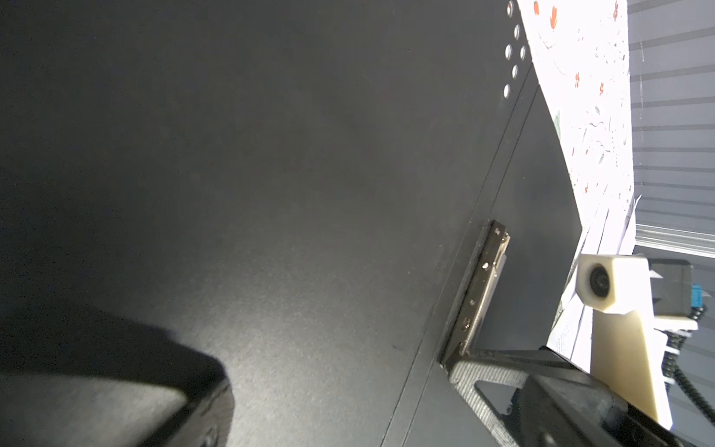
The camera's distance to the surface at (703, 56) comes out to 0.371m.
The surface at (535, 34) has a depth from the camera of 0.199m.
The metal clip at (484, 280) is at a depth of 0.190m.
